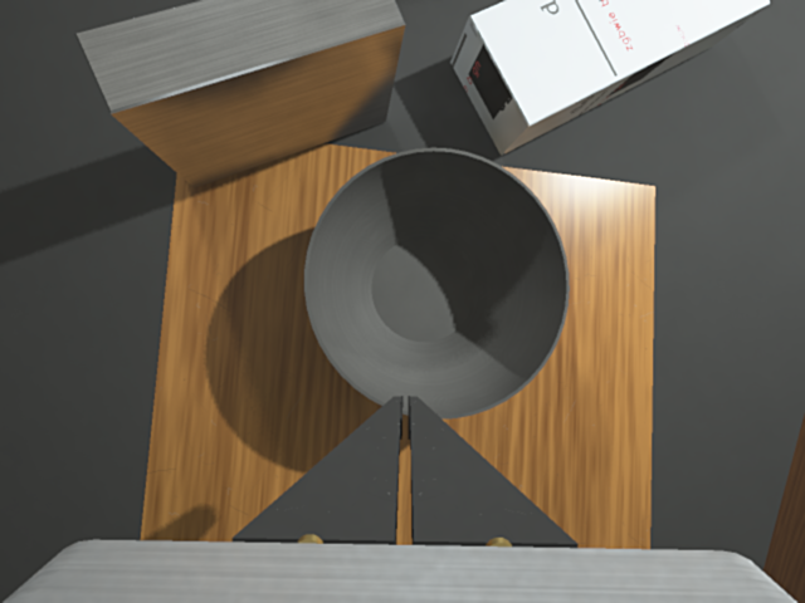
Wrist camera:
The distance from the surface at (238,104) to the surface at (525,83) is 0.17 metres.
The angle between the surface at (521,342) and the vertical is 31°.
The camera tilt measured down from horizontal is 81°.
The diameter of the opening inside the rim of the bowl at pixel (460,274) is 0.14 metres.
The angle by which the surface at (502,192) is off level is 70°.
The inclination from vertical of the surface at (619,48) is 90°.
